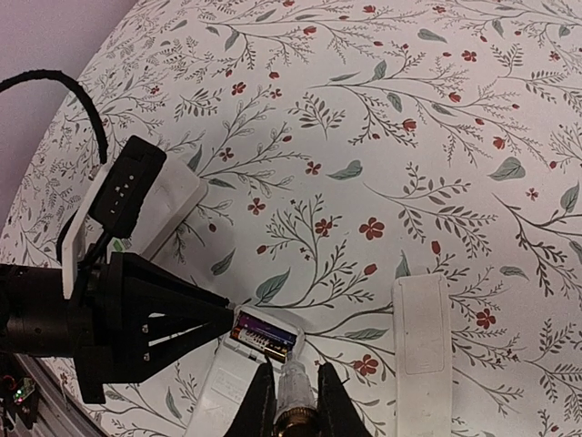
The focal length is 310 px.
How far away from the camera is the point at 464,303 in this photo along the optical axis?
0.18m

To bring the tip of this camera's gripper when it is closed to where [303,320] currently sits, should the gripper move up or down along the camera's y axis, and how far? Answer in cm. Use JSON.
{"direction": "down", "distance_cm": 2.1}

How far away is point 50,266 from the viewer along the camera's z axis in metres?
0.31

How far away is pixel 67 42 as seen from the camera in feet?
1.42

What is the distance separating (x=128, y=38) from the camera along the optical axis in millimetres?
426

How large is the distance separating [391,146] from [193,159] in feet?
0.59

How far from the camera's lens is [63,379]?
0.25 meters

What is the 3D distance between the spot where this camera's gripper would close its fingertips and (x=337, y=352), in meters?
0.12

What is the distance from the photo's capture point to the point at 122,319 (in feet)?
0.47

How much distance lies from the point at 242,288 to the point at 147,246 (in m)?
0.09

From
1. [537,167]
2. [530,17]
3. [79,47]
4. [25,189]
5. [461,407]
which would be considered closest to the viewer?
[461,407]

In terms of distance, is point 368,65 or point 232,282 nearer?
point 232,282

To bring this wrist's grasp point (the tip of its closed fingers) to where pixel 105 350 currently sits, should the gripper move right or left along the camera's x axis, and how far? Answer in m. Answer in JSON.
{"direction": "left", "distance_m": 0.093}

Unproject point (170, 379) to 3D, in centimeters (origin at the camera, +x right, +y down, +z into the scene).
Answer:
(-10.2, 13.6, 22.2)

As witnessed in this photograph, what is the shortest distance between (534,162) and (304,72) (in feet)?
0.74

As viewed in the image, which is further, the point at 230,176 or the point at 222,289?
the point at 230,176

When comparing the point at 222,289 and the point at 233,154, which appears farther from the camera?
the point at 233,154

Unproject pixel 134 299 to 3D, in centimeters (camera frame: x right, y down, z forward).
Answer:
(-8.7, 4.5, 15.1)

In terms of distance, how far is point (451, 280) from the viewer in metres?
0.19

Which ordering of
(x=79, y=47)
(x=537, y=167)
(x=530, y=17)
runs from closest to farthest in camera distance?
(x=537, y=167) < (x=530, y=17) < (x=79, y=47)

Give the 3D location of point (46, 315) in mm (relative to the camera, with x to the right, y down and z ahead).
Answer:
(-135, 54, 127)

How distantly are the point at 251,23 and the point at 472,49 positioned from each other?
259mm

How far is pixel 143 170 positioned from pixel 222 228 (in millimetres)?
111

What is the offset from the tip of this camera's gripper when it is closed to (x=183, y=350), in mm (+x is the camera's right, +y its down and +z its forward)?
(-71, 33, 85)

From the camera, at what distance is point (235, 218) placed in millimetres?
251

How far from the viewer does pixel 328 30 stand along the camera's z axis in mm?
294

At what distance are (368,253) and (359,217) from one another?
0.091ft
